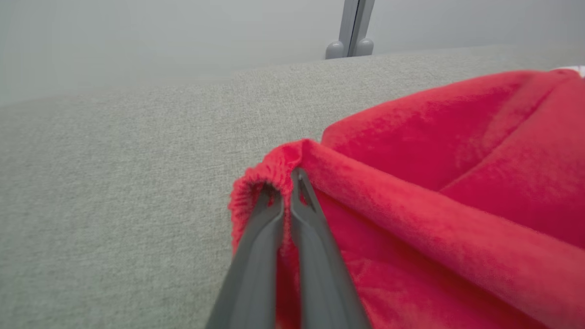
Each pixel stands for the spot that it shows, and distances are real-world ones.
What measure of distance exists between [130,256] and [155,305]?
3.0cm

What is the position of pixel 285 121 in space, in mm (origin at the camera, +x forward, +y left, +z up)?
(184, 6, 33)

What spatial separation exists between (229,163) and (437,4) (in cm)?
58.4

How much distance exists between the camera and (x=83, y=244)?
125 mm

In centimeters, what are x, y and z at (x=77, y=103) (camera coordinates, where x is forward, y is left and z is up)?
(22.0, 20.5, 5.8)

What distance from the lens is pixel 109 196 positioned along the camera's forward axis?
144mm

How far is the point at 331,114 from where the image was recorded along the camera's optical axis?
0.187 meters

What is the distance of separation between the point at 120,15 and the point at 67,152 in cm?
37.7

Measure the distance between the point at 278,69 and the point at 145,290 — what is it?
217mm

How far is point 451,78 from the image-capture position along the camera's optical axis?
218 millimetres

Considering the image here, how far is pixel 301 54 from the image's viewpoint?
52.2 cm

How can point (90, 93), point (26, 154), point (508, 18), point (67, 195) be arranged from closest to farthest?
point (67, 195) < point (26, 154) < point (90, 93) < point (508, 18)

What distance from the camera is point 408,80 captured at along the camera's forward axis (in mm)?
219

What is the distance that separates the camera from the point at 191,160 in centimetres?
16.0

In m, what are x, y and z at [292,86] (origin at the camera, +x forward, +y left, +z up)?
(0.222, 0.000, 0.073)

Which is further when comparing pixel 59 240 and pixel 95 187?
pixel 95 187

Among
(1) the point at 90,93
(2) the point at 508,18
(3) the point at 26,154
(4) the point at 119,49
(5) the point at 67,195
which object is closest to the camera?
(5) the point at 67,195

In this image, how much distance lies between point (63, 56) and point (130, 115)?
43.2 centimetres

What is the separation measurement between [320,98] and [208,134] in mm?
96

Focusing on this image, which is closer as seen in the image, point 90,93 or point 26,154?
point 26,154

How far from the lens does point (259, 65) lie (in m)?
0.526

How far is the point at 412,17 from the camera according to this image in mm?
501

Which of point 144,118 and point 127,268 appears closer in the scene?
point 127,268
